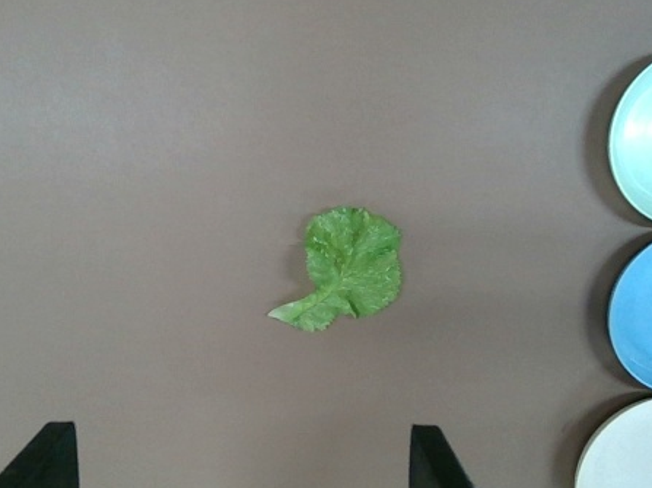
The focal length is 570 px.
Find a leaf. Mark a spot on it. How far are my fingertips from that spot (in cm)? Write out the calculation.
Where the fingertips would meet: pixel (243, 457), depth ≈ 16.4 cm
Leaf: pixel (353, 265), depth ≈ 63.8 cm
Ahead = object depth - fingertip depth = 63.8 - 16.4 = 47.4 cm
Right of the fingertips ≈ 9.5 cm
Down from the fingertips ≈ -3.7 cm
Total distance = √(ahead² + right² + down²) = √(47.4² + 9.5² + (-3.7)²) = 48.5 cm
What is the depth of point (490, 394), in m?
0.68
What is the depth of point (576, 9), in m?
0.62
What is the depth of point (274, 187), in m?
0.63
